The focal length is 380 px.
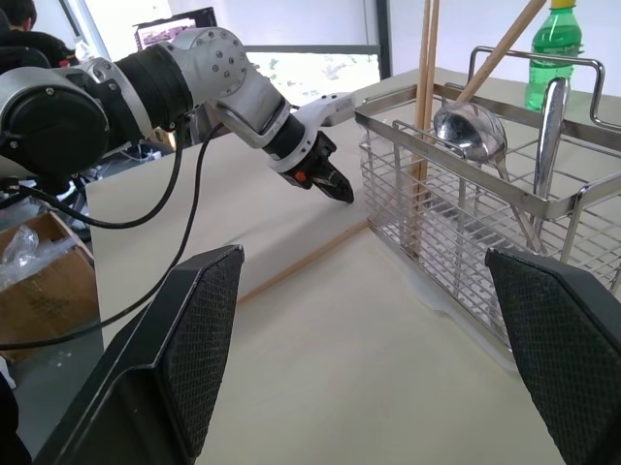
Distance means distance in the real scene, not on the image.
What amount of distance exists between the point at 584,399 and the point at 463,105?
0.230 metres

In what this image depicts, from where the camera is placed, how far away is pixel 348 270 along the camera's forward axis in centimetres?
37.3

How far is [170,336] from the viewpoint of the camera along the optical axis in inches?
2.38

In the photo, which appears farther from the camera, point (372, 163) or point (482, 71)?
point (372, 163)

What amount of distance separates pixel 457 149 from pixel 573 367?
0.196m

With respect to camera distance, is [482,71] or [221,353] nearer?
[221,353]

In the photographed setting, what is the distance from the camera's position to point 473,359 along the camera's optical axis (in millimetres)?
270

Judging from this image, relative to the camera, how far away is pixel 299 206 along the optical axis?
486 millimetres

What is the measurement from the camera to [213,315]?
7.7 centimetres

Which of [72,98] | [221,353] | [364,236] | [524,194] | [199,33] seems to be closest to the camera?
[221,353]

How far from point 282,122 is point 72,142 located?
0.608 ft

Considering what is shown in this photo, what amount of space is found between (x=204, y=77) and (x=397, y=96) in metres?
0.167

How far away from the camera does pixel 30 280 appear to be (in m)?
1.185

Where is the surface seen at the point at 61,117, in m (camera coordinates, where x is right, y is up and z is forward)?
(-0.154, 0.073, 0.239)

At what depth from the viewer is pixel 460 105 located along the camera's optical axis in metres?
0.255

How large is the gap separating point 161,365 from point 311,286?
31.0 centimetres

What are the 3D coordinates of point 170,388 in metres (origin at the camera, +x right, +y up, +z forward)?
(-0.021, -0.024, 0.059)

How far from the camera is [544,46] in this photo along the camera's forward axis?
55.6 centimetres

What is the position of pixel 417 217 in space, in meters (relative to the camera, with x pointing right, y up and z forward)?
(0.098, 0.013, 0.333)

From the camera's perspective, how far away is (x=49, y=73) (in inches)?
9.75

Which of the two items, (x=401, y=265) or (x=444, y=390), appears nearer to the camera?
(x=444, y=390)

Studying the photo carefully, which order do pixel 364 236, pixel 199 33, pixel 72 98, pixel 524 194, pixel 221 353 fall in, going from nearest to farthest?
pixel 221 353 → pixel 524 194 → pixel 72 98 → pixel 199 33 → pixel 364 236

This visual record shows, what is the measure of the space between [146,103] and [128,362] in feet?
0.906
